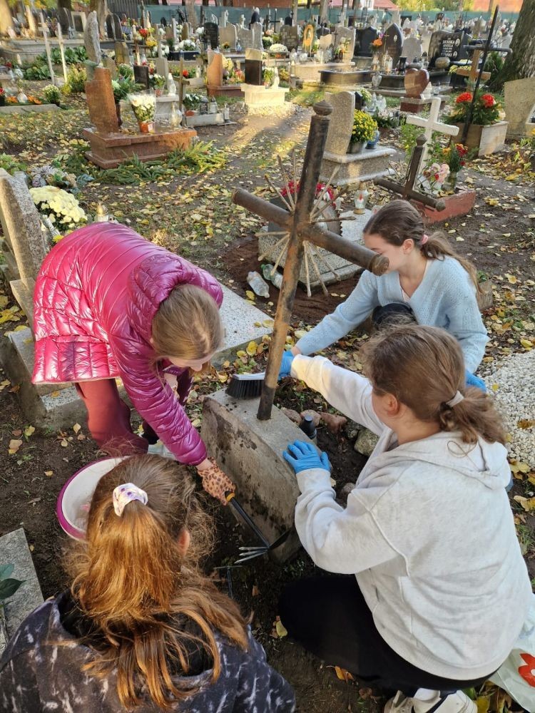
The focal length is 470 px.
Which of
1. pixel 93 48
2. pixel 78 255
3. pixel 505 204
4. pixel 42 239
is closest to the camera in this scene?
pixel 78 255

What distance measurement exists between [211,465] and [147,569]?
3.33ft

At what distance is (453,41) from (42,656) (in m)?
20.5

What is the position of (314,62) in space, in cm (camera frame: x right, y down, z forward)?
(144, -894, 1436)

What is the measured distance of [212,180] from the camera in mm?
6945

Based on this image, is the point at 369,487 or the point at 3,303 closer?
the point at 369,487

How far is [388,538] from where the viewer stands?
1.35 meters

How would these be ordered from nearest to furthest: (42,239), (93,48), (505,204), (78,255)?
1. (78,255)
2. (42,239)
3. (505,204)
4. (93,48)

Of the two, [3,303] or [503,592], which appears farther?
[3,303]

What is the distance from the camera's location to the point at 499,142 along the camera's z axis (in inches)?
360

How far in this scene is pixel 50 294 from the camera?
6.96 feet

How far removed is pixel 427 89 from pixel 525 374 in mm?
10290

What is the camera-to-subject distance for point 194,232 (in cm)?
539

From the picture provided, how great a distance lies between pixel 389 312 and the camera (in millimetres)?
2705

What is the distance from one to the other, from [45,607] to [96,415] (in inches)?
53.3

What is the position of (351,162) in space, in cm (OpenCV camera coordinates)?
(120, -277, 676)

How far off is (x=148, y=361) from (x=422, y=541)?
3.76ft

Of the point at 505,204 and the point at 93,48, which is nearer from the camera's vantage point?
the point at 505,204

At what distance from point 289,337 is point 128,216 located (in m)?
2.95

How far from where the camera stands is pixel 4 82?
35.5ft

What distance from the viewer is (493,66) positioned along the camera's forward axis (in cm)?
1299

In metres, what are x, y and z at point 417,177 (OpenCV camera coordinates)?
(1.88, -2.24, 5.93)

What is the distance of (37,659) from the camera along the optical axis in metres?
1.02
